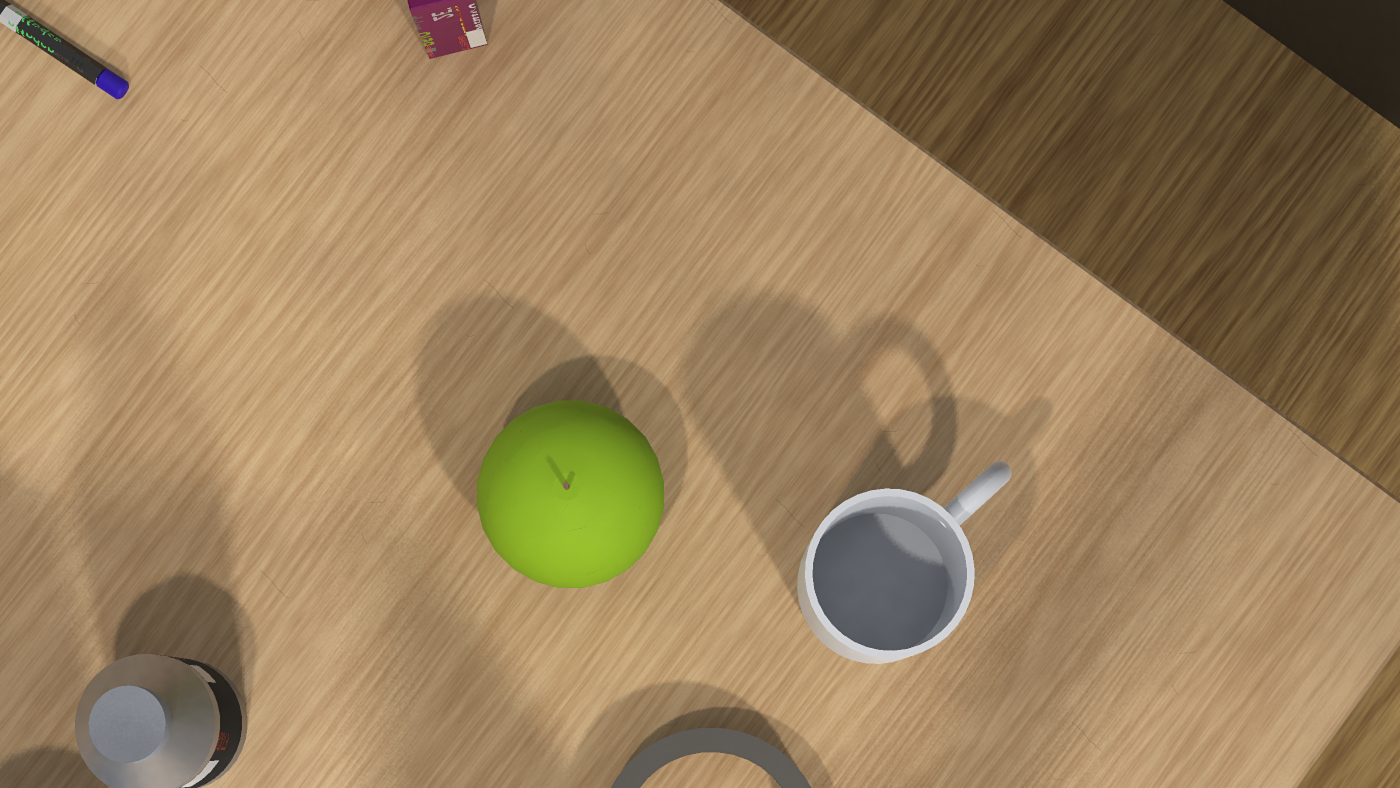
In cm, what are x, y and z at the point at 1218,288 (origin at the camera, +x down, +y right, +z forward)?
(-7.1, 34.8, 189.7)

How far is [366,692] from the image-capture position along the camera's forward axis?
122.2 centimetres

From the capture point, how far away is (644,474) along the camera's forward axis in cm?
117.3

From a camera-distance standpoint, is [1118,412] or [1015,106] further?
[1015,106]

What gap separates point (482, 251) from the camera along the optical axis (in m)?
1.245

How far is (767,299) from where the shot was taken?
124.2 centimetres

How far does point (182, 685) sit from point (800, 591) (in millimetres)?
260

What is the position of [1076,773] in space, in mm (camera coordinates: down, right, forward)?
(163, 162, 1217)

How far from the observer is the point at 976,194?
1.247m

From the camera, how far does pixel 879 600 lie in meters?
1.222

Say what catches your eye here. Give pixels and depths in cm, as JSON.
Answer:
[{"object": "mug", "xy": [892, 570], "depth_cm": 122.4}]

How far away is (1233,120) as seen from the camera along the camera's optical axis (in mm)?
1910

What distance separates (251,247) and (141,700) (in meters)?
0.232

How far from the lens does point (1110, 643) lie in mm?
1224

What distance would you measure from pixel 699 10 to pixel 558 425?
212 mm

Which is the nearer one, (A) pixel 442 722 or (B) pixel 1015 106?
(A) pixel 442 722

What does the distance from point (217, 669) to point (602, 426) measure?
203 mm

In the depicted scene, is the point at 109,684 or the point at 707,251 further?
the point at 707,251
